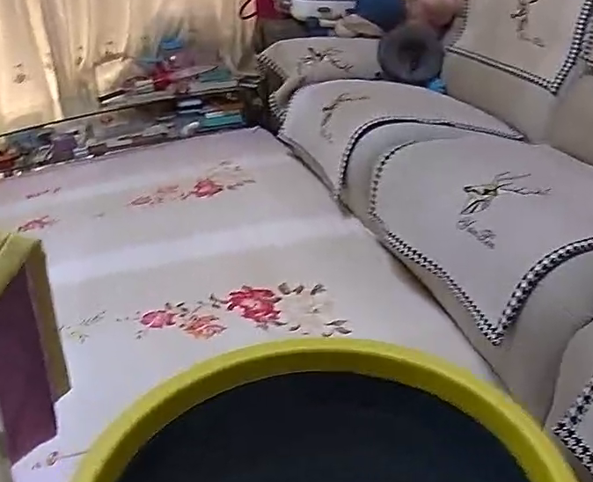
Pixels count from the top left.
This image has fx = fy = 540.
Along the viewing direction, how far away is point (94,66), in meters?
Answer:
2.522m
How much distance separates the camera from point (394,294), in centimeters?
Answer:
118.4cm
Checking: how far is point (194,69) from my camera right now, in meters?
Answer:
2.503m
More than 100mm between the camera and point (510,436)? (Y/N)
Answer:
Y
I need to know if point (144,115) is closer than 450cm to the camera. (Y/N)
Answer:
Y
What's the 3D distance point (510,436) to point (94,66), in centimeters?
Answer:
272.5cm
